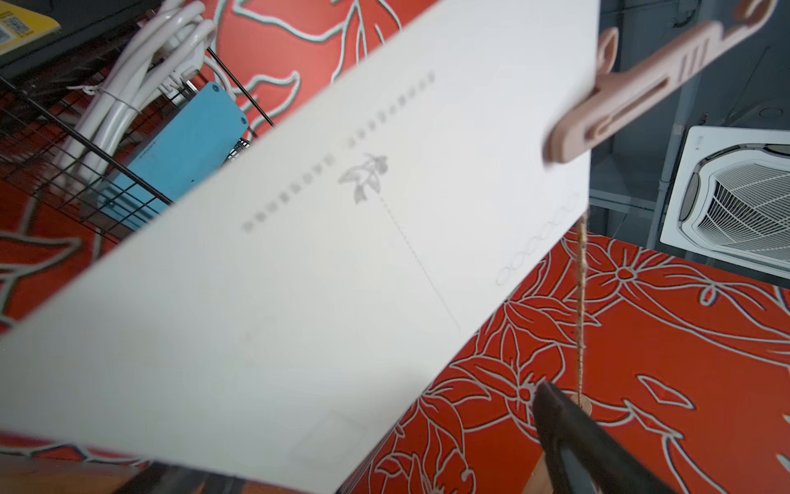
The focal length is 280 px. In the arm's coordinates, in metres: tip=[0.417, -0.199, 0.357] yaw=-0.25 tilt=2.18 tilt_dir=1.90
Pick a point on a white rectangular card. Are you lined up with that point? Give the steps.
White rectangular card: pixel (314, 283)
Spot straight below the gripper: (400, 395)
Offset right in the picture ~ -0.032 m
Offset up in the picture ~ -0.046 m (measured parallel to the ground, though from here the point appears above the landing spot)
Picture right, in the arm's axes = (cos(yaw), sin(yaw)) = (cos(-0.25), sin(-0.25)) = (0.969, -0.247)
Picture up, in the arm's axes = (-sin(yaw), cos(yaw)) = (0.247, 0.969)
Move = offset right * picture right + offset up * picture up = -0.032 * (0.969, -0.247) + (-0.046) * (0.247, 0.969) = (-0.042, -0.037) m
New position = tip + move = (0.417, -0.199) + (-0.042, -0.037) = (0.375, -0.236) m
Length of the move = sqrt((-0.042)**2 + (-0.037)**2) = 0.056 m
Lined up (within 0.02 m)? 0.056 >= 0.02, so no
